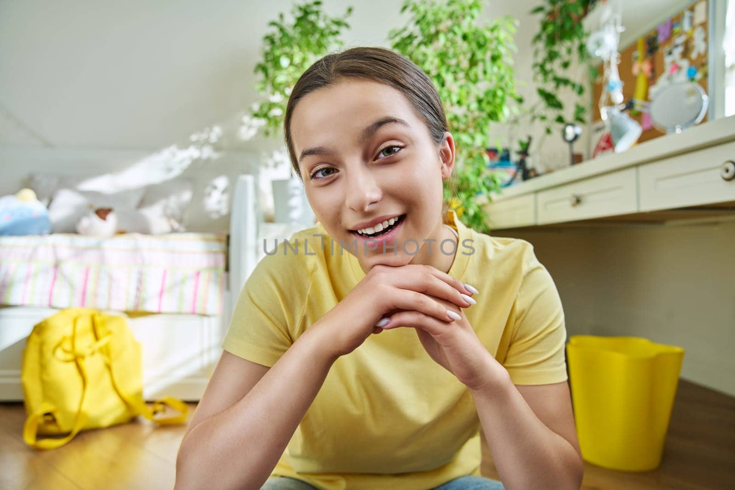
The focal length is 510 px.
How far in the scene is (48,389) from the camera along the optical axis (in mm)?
1610

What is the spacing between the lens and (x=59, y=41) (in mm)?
2766

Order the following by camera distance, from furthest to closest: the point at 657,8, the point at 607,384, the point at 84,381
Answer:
the point at 657,8
the point at 84,381
the point at 607,384

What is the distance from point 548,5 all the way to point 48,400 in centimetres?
292

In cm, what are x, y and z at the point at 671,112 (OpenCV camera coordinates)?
(90, -39, 152)

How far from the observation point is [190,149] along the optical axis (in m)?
2.86

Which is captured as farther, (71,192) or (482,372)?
(71,192)

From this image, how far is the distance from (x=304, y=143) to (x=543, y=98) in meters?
2.01

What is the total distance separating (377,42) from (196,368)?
1976 millimetres

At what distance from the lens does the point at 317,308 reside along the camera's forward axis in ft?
2.48

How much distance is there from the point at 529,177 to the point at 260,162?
1.46m

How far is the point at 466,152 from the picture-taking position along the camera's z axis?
82.1 inches

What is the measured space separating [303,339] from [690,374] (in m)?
2.13

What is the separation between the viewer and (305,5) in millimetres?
2445

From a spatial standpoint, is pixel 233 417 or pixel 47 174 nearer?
pixel 233 417

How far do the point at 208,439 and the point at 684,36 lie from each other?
2286 millimetres

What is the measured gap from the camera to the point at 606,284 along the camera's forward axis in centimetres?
260

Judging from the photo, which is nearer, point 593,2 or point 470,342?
point 470,342

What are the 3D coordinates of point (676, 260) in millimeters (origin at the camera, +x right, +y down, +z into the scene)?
(1327, 67, 2201)

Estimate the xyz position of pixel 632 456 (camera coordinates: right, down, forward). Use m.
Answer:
(0.67, 0.53, 1.29)

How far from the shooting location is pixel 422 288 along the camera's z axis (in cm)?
62

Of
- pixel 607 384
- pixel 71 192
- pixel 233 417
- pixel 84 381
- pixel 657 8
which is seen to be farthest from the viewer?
pixel 71 192

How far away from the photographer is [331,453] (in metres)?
0.74
